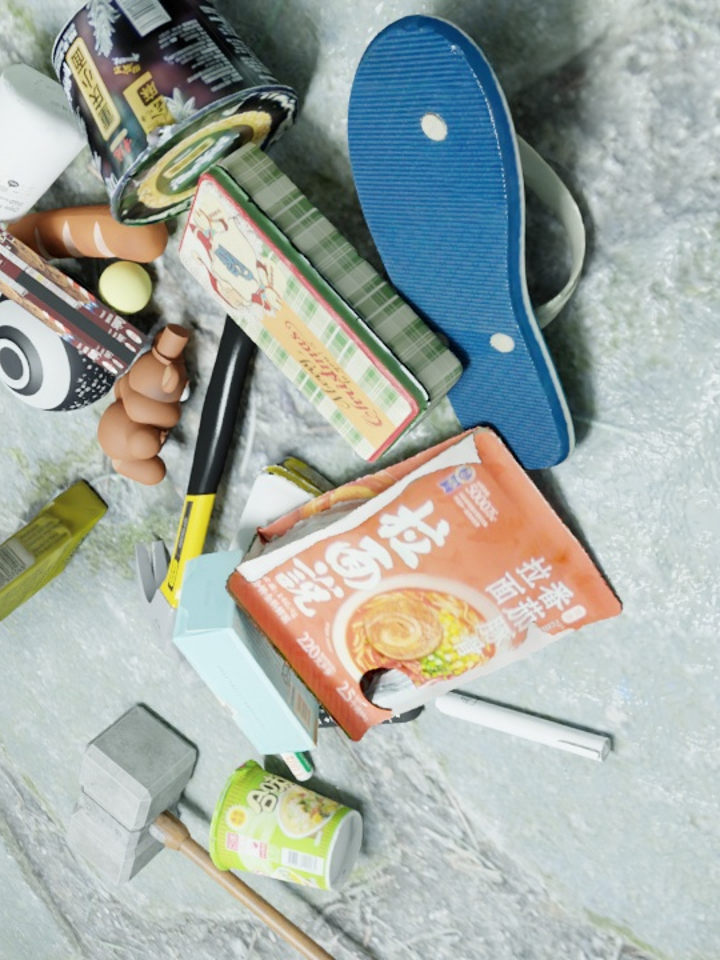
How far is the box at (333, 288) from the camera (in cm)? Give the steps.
Opposite edges: (199, 179), (422, 414)
True span parallel to the image plane ≈ 21.1 cm
Apparent span = √((422 - 199)² + (414 - 179)²) = 324 px
Focal length ≈ 1220 px
Depth = focal length × true span / apparent span = 1220 × 21.1 / 324 = 79.5 cm
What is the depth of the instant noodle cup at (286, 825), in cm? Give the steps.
Opposite edges: (216, 804), (351, 871)
True span parallel to the image plane ≈ 13.1 cm
Apparent span = √((351 - 216)² + (871 - 804)²) = 151 px
Depth = focal length × true span / apparent span = 1220 × 13.1 / 151 = 105.8 cm
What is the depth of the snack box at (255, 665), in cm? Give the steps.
Opposite edges: (190, 560), (288, 753)
True span parallel to the image plane ≈ 16.7 cm
Apparent span = √((288 - 190)² + (753 - 560)²) = 216 px
Depth = focal length × true span / apparent span = 1220 × 16.7 / 216 = 94.3 cm
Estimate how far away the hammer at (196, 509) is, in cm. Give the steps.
Opposite edges: (244, 331), (161, 642)
True span parallel to the image plane ≈ 25.3 cm
Apparent span = √((244 - 161)² + (642 - 331)²) = 322 px
Depth = focal length × true span / apparent span = 1220 × 25.3 / 322 = 95.9 cm
